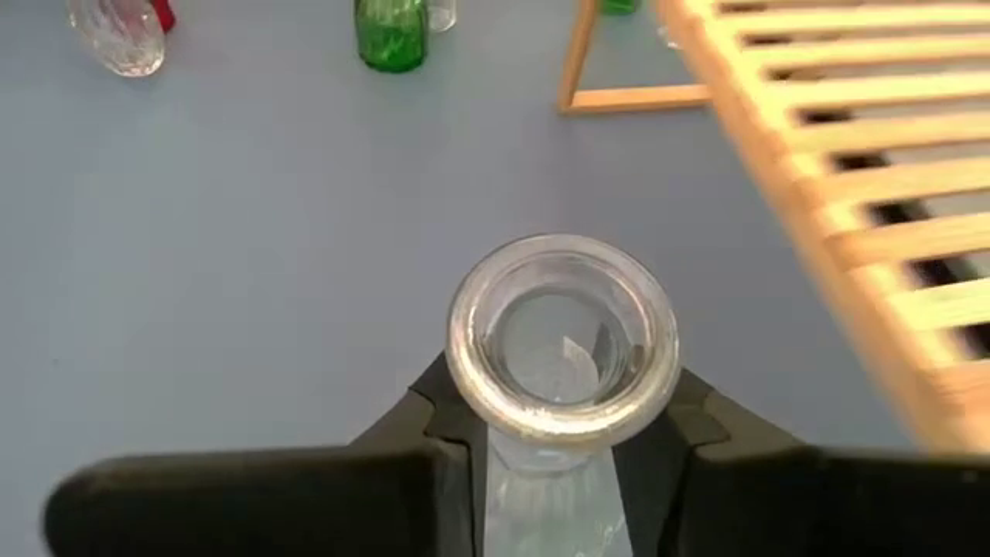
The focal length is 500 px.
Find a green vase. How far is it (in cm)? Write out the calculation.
Location: (382, 25)
Endpoints: (358, 36), (427, 36)
Span in pixels = 427 - 358 = 69 px
Actual span ≈ 6.1 cm
Depth = focal length × actual span / span in pixels = 500 × 6.1 / 69 = 44.2 cm
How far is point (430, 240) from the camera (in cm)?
36.7
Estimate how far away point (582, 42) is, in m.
0.39
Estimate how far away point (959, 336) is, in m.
0.17
